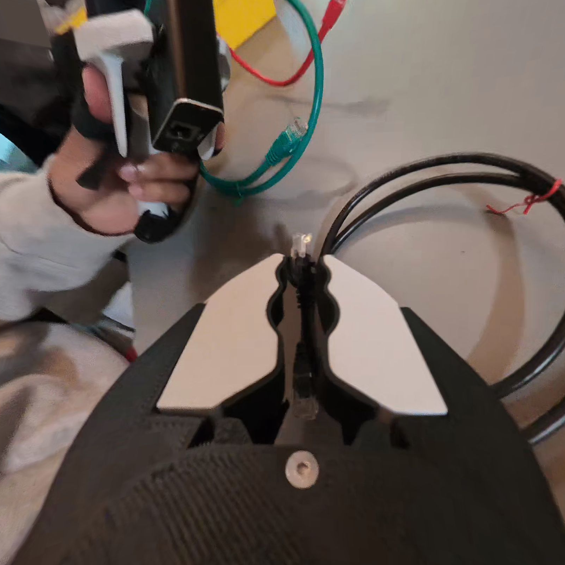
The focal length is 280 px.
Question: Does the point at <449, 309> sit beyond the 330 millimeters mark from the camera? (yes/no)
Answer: No

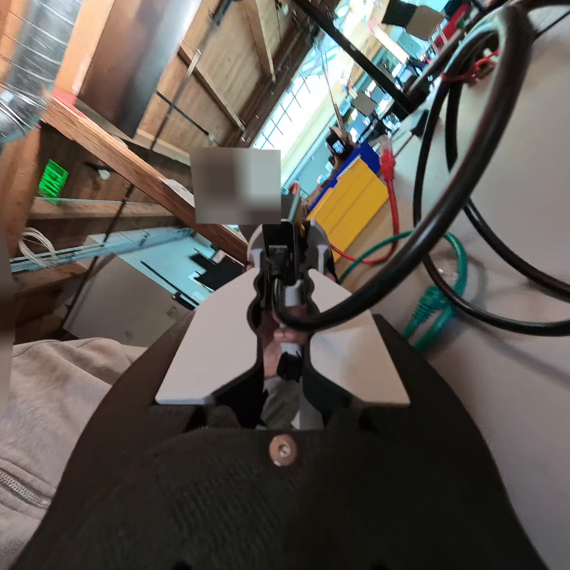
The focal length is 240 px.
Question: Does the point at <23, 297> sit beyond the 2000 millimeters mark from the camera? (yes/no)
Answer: Yes

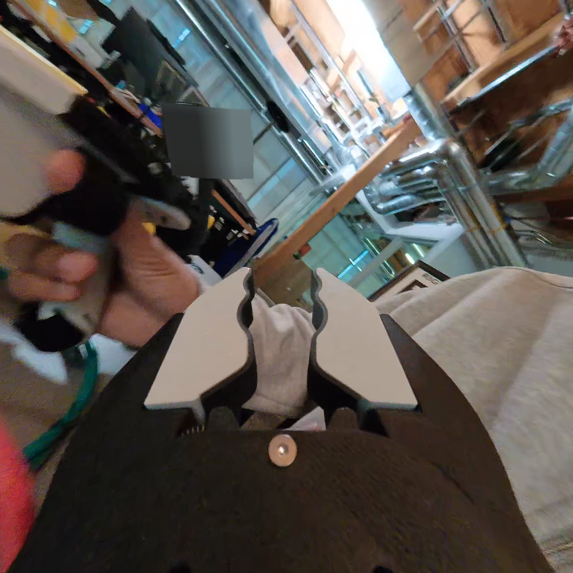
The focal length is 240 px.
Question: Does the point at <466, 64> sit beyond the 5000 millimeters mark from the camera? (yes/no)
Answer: No

